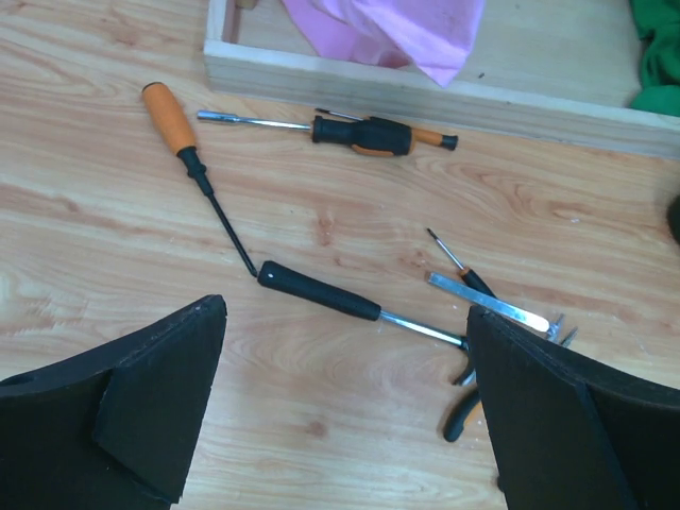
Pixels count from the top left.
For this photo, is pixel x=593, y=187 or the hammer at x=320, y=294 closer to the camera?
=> The hammer at x=320, y=294
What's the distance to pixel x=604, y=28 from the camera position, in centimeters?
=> 49.5 cm
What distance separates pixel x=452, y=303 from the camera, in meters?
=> 0.382 m
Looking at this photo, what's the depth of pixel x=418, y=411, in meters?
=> 0.353 m
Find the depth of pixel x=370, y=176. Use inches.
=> 15.5 in
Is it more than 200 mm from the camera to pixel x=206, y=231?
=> Yes
